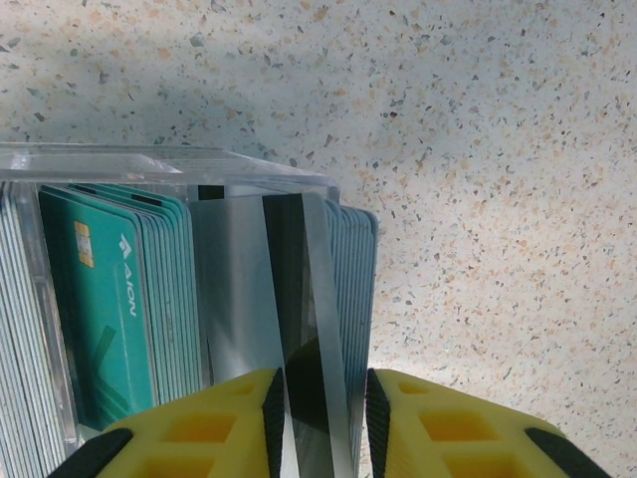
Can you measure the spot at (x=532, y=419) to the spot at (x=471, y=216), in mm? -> approximately 120 mm
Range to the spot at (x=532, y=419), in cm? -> approximately 6.6 cm
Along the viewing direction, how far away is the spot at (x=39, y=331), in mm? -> approximately 100 mm
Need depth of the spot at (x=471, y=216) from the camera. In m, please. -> approximately 0.174 m
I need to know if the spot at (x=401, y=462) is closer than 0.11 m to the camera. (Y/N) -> Y
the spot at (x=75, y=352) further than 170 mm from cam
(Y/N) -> N
